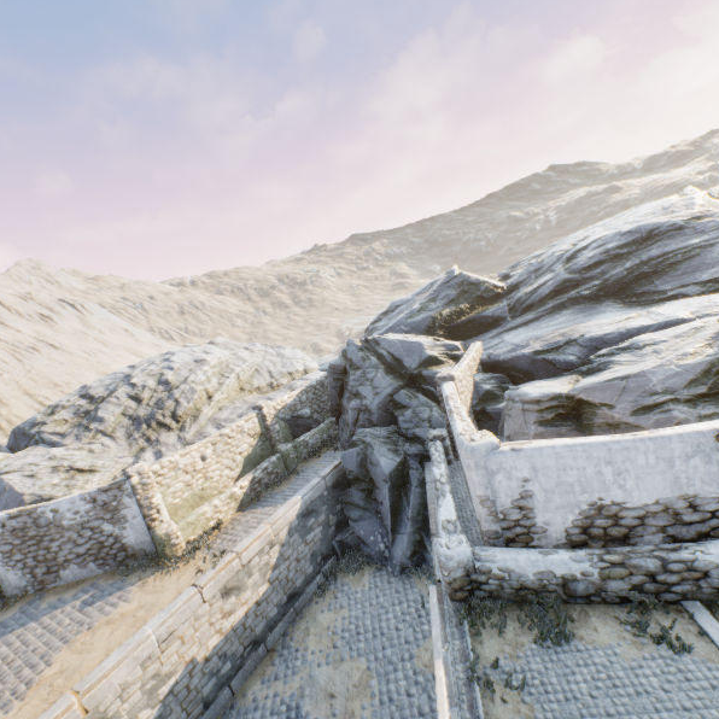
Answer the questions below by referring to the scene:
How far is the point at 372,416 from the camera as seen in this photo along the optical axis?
54.5 ft

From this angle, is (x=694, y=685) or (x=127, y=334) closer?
(x=694, y=685)

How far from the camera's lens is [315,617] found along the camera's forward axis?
1313cm

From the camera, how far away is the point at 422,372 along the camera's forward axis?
55.0 ft

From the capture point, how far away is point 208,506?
46.4 feet

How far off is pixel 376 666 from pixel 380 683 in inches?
20.0

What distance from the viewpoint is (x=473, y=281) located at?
23.3 metres

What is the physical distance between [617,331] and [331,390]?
12.9 metres

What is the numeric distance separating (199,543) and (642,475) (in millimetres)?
12993

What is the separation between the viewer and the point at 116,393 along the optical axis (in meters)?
22.1

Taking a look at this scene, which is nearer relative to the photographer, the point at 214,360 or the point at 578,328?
the point at 578,328

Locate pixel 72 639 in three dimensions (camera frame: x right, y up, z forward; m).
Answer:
(-7.76, -7.60, 10.28)

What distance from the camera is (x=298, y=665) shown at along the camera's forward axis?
11.5 m

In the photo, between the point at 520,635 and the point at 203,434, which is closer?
the point at 520,635

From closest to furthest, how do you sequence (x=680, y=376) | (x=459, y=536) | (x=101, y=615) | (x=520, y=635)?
(x=520, y=635) → (x=459, y=536) → (x=680, y=376) → (x=101, y=615)

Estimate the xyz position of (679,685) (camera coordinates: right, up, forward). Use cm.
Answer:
(470, -480, 569)

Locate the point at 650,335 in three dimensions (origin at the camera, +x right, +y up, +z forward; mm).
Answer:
(8961, 706, 12018)

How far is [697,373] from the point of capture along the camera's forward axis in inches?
371

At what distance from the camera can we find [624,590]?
7.10 metres

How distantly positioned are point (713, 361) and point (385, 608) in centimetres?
1171

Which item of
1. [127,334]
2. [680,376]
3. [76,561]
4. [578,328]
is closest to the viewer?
[680,376]

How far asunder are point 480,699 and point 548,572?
8.24 ft

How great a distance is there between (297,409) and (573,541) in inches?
561
